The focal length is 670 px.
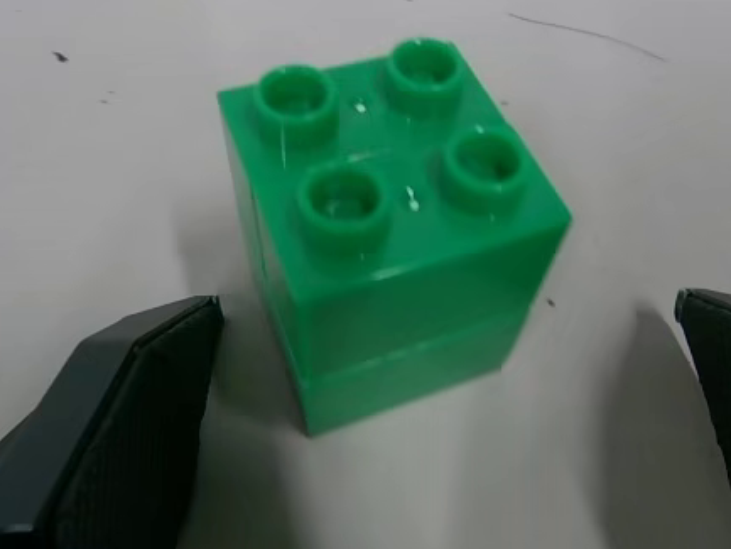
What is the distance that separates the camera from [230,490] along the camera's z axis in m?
0.091

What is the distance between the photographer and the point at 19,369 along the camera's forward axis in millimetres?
100

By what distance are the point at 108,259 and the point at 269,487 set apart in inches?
1.86

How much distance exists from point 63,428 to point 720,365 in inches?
3.05

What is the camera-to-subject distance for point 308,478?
0.302 ft

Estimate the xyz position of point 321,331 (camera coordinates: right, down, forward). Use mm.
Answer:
(-5, 6, 72)

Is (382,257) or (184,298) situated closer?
(382,257)

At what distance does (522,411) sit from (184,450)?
4.8cm

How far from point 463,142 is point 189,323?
1.68 inches

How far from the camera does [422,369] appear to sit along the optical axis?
8.6 centimetres

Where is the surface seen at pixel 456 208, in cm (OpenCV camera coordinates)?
(1.0, -0.7, 7.2)

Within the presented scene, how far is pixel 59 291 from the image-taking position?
108mm

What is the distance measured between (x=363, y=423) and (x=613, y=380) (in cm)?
3.9

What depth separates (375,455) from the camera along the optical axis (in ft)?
0.309

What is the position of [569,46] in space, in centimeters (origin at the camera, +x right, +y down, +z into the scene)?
(4.5, -5.0, 14.4)

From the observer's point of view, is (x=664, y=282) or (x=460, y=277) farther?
(x=664, y=282)

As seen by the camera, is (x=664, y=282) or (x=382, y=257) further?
(x=664, y=282)

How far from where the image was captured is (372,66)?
3.35 inches

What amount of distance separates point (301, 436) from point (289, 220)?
3.8 centimetres

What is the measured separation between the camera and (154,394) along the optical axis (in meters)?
0.075

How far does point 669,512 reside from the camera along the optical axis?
0.294 ft
